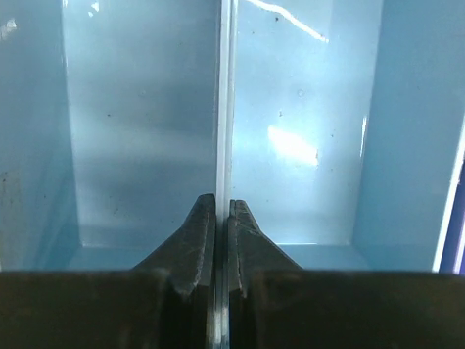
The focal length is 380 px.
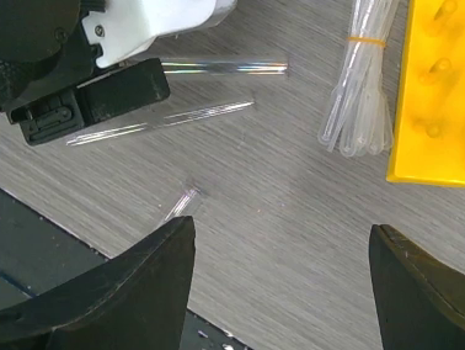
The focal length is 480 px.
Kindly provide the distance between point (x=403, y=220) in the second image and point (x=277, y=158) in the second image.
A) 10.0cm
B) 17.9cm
A
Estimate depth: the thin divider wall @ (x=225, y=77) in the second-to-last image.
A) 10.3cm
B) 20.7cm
A
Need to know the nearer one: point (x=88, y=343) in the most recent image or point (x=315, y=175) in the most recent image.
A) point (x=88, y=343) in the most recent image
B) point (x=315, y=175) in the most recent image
A
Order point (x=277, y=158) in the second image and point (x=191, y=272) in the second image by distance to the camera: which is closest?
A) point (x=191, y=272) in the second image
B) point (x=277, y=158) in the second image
A
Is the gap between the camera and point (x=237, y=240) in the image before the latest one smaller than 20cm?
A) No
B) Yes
B
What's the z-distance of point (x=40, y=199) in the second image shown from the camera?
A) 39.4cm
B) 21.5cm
A
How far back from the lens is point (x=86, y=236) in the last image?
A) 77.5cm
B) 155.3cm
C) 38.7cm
C
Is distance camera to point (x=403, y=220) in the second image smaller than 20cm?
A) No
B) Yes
A
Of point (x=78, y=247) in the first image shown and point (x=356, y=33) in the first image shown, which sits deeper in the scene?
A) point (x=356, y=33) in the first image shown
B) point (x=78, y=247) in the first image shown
B
